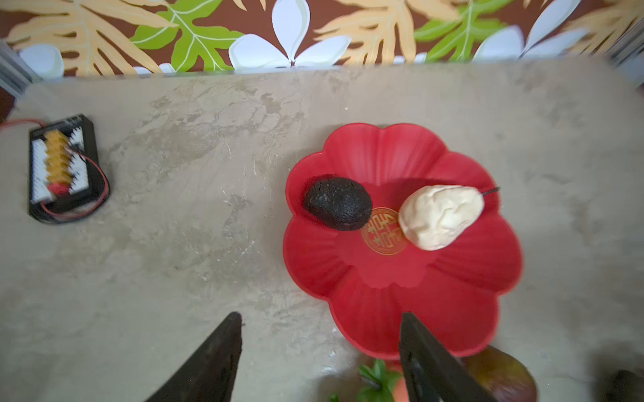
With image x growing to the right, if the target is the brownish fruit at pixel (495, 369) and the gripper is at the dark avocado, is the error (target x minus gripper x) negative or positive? positive
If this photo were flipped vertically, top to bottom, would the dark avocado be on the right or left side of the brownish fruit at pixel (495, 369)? left
